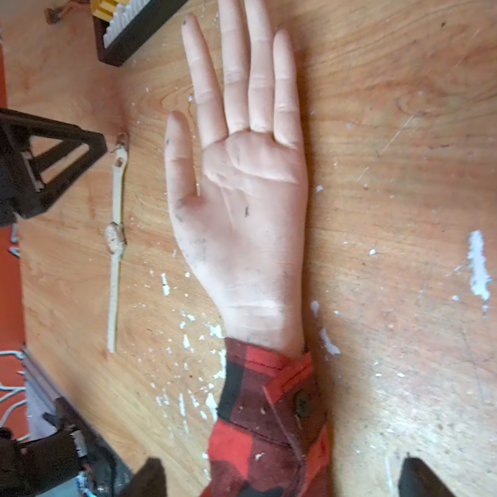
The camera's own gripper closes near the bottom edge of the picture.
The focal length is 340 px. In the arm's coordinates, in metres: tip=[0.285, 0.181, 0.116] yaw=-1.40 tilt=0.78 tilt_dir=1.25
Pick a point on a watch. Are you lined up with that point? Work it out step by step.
Watch: pixel (116, 238)
Where the gripper would land, going straight down: (420, 372)
Offset right in the picture: about -0.320 m
Offset up in the picture: about 0.060 m
Picture right, in the arm's axes = (cos(yaw), sin(yaw)) = (cos(-1.40), sin(-1.40)) = (0.170, -0.985)
Picture up, in the arm's axes = (-sin(yaw), cos(yaw)) = (0.985, 0.170)
Move = offset right * picture right + offset up * picture up = -0.320 * (0.170, -0.985) + 0.060 * (0.985, 0.170) = (0.005, 0.325) m
Goal = tip + move = (0.285, 0.181) + (0.005, 0.325) = (0.290, 0.506) m
Length of the move = sqrt(0.005^2 + 0.325^2) = 0.325 m
Lined up (within 0.02 m)? 0.325 >= 0.02, so no
